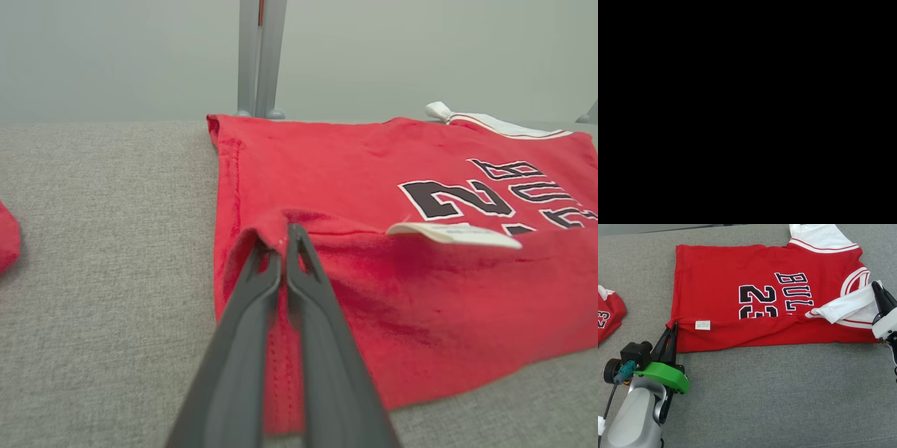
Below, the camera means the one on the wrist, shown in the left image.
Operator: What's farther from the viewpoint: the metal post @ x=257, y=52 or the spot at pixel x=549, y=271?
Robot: the metal post @ x=257, y=52
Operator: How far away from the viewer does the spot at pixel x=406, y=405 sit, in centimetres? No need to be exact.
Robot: approximately 14 cm
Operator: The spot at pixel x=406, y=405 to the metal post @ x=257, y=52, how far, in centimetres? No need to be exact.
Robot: approximately 59 cm
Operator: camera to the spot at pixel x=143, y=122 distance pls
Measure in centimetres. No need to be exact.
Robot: approximately 30 cm
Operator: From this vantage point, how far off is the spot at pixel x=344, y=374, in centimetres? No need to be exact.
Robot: approximately 6 cm
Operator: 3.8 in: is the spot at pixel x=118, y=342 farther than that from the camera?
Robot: yes
